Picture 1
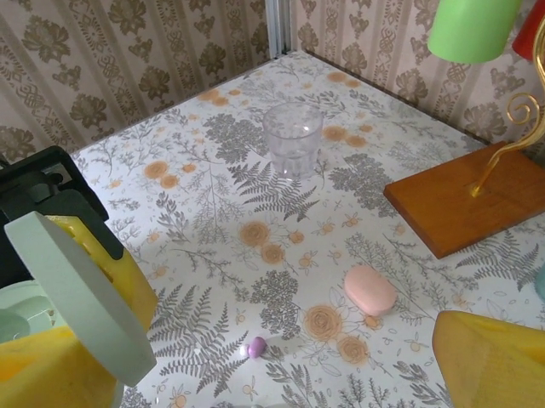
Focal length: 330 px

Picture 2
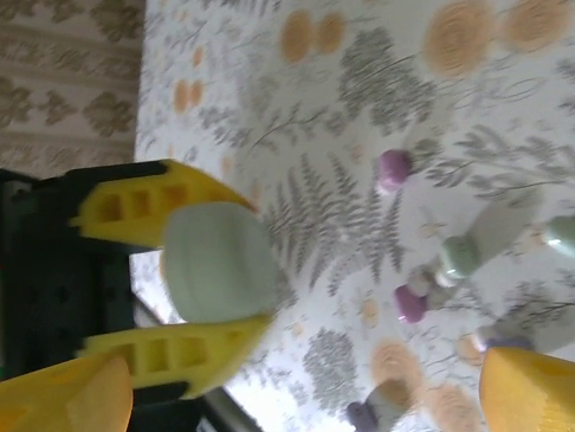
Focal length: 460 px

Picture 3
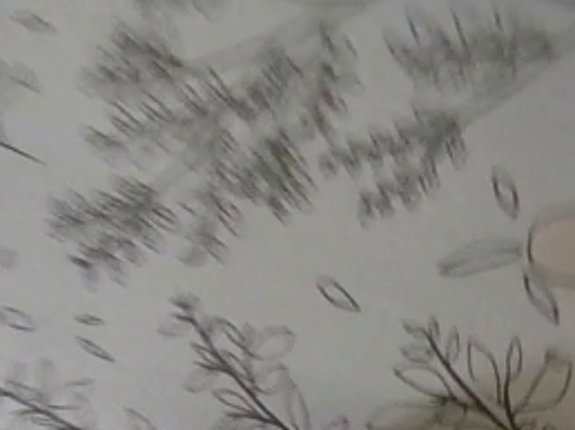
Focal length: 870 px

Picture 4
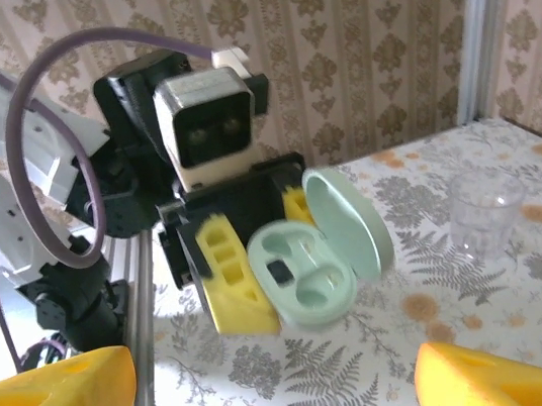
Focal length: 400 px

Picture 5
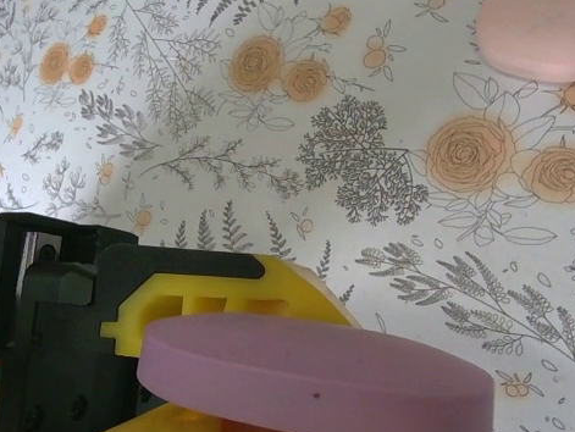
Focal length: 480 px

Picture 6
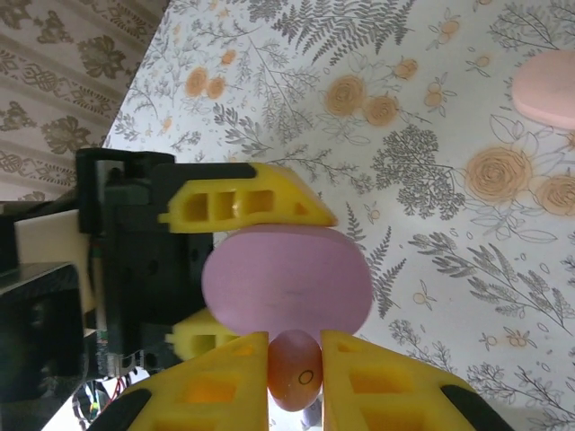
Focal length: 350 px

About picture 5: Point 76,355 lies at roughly 12cm from the camera.
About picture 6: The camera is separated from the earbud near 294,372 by 9cm.
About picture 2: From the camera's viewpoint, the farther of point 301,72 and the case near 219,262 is point 301,72.
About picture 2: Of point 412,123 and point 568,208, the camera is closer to point 568,208.
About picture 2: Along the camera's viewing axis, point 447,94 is 24cm out.
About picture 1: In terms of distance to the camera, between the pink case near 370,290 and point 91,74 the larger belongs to point 91,74.
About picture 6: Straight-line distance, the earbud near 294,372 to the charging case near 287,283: 4cm.
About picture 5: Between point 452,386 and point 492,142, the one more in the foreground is point 452,386.
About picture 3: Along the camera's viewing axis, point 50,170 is 13cm out.
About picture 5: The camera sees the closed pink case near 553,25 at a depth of 22cm.
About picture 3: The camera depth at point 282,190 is 12cm.
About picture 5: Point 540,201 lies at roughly 23cm from the camera.
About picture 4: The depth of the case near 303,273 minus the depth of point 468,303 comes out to -27cm.
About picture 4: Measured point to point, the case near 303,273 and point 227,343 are 34cm apart.
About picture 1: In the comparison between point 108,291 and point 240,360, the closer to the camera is point 108,291.
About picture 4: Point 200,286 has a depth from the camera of 19cm.
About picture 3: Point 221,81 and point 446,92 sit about 3cm from each other.
